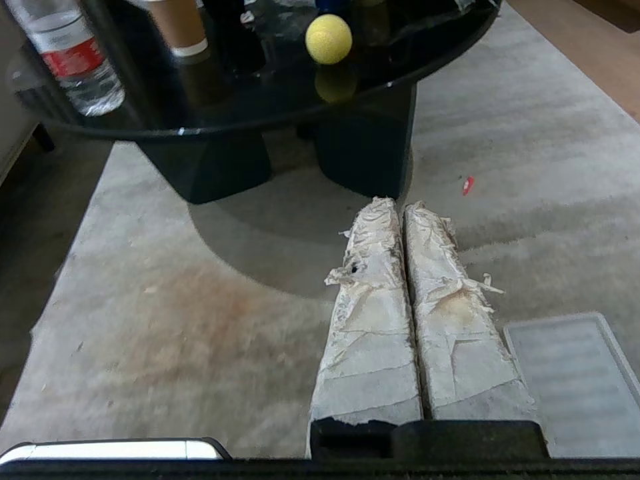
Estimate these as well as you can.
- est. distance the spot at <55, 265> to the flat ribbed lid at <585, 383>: 116.5 centimeters
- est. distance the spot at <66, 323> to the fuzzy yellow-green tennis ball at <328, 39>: 79.9 centimeters
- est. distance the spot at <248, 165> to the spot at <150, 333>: 45.2 centimeters
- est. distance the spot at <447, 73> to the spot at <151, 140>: 111.7 centimeters
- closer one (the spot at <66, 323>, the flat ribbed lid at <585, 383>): the flat ribbed lid at <585, 383>
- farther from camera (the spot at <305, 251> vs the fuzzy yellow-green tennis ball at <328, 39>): the spot at <305, 251>
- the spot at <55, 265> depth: 108.9 centimeters
